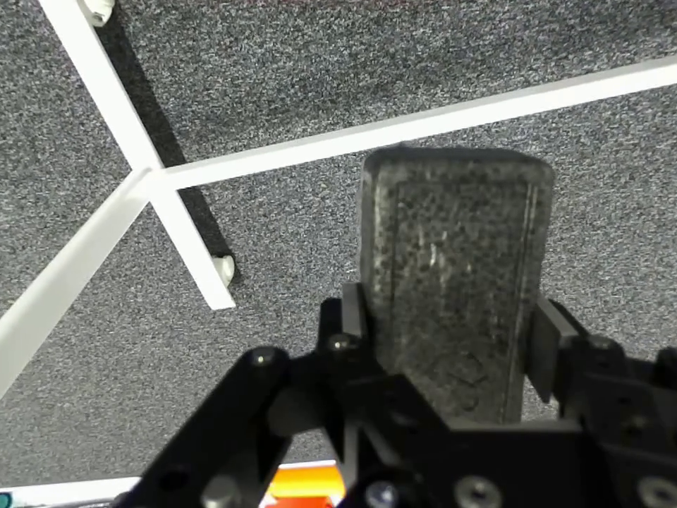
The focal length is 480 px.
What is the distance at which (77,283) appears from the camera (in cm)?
68.8

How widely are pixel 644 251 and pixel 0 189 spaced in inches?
58.11

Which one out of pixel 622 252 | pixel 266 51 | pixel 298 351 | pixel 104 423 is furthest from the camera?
pixel 104 423

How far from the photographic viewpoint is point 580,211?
105.2cm

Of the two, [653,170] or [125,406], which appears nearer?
[653,170]

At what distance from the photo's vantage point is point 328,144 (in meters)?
0.83

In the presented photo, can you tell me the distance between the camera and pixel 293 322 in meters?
1.30

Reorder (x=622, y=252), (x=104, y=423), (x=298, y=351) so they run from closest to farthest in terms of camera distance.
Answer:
(x=622, y=252) → (x=298, y=351) → (x=104, y=423)

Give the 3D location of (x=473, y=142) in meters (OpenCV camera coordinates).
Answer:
(0.273, -0.225, 0.973)

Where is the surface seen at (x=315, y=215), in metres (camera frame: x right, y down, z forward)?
(-0.051, -0.087, 1.095)

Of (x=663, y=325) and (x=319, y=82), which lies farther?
(x=663, y=325)

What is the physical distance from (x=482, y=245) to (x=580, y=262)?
1122mm

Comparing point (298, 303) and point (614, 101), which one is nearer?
point (614, 101)

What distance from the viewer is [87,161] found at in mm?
1046

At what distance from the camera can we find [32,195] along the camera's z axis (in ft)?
3.63

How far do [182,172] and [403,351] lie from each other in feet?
2.69

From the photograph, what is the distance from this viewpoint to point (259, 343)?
1.36 metres

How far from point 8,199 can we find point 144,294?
0.38 metres

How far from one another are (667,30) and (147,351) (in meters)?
1.43

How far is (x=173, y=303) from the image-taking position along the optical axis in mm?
1285

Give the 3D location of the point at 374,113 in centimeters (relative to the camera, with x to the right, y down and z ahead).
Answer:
(7.0, -27.5, 94.8)

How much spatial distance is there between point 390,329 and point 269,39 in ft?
2.78

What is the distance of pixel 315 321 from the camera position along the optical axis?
1.29 metres
